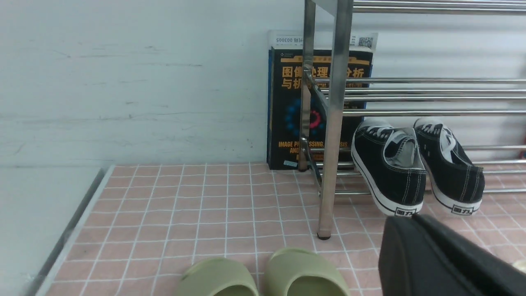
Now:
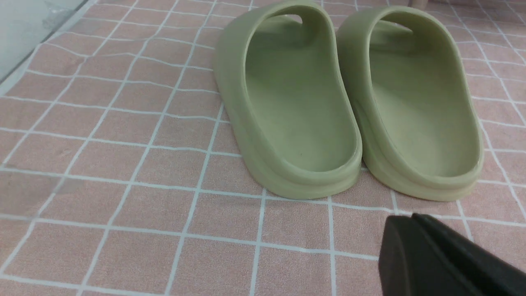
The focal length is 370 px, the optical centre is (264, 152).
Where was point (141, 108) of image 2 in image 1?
out of view
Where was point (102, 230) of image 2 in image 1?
out of view
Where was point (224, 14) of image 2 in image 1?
[175, 253]
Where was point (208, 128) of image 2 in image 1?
out of view
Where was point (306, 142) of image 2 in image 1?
out of view
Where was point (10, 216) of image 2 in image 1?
out of view
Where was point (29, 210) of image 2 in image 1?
out of view
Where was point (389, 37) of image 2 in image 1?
[303, 281]
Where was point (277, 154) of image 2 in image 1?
out of view
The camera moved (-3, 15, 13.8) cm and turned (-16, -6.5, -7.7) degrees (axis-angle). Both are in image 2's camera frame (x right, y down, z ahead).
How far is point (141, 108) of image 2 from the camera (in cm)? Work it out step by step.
Match in image 1: out of view, so can't triangulate
Estimated depth ≈ 33.0 cm
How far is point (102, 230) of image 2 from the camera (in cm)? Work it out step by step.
Match in image 1: out of view, so can't triangulate
Estimated depth ≈ 24.2 cm
